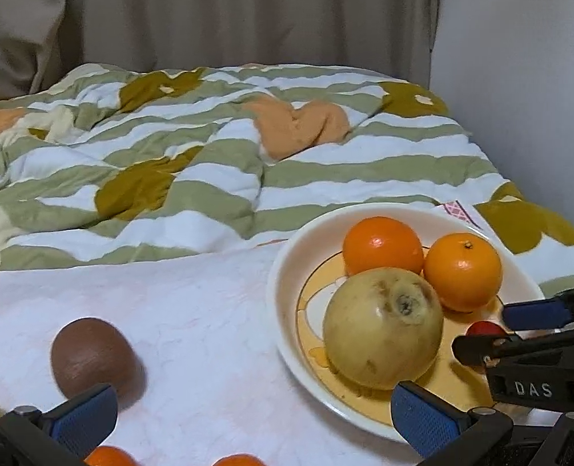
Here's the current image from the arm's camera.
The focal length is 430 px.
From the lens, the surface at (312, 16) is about 125.0 centimeters away.
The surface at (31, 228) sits 62.6 centimeters from the camera.
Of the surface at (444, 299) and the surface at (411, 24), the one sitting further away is the surface at (411, 24).
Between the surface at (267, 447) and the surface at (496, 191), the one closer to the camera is the surface at (267, 447).
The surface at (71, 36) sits 108.9 centimeters from the camera.
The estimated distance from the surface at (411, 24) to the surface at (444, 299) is 122.0 centimeters.
